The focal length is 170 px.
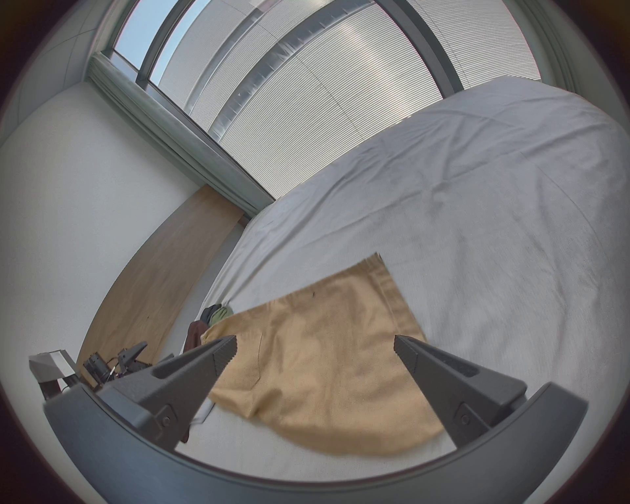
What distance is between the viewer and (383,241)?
283mm

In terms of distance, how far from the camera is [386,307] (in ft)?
0.66

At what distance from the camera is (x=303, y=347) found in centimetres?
22.9

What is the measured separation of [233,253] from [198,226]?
1.032ft

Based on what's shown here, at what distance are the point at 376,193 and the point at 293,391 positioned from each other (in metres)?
0.42

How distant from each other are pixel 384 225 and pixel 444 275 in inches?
5.96

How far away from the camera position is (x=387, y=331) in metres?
0.18

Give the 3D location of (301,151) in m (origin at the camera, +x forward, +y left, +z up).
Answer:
(0.981, 0.081, 0.638)

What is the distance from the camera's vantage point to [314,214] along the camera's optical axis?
1.810 feet

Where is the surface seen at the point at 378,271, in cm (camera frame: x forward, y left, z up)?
(24.8, -9.6, -2.9)

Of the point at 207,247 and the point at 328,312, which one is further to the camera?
the point at 207,247

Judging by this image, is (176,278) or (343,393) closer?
(343,393)

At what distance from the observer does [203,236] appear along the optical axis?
1012 millimetres

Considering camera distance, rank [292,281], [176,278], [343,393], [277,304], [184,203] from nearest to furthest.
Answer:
[343,393], [277,304], [292,281], [176,278], [184,203]

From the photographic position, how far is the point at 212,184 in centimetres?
111.4

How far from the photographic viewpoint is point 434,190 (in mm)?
267

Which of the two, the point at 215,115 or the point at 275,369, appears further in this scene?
the point at 215,115

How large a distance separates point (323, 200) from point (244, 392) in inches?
22.32

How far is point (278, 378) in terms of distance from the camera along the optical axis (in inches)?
8.02

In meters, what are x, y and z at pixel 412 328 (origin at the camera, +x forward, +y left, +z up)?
(0.164, -0.109, -0.085)

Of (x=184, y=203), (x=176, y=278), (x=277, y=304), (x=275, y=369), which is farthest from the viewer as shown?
(x=184, y=203)

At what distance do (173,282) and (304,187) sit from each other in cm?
90.6

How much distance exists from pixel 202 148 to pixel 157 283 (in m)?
0.89
